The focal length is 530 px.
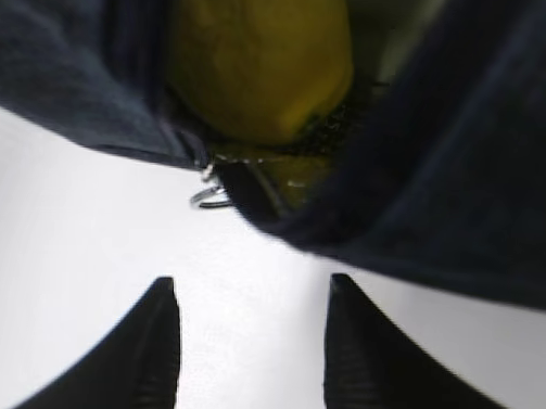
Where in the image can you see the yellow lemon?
(262, 48)

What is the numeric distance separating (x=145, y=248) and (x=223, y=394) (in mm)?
70

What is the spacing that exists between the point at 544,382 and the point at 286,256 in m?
0.102

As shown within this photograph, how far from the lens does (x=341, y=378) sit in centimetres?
10.1

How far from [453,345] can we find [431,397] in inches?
5.45

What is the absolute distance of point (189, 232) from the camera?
226 millimetres

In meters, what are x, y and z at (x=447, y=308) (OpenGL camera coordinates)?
(0.065, -0.039, -0.203)

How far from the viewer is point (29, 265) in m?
0.247

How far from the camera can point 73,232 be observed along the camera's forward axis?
241 millimetres

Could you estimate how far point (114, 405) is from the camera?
0.071m

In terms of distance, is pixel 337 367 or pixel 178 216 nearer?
pixel 337 367

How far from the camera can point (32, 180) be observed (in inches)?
9.70

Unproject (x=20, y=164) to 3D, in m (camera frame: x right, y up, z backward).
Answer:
(-0.119, 0.019, -0.248)

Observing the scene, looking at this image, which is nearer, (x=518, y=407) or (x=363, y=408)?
(x=363, y=408)

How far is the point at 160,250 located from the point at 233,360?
0.056 meters

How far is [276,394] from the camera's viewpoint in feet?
0.715

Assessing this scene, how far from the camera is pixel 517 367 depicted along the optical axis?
0.646 ft
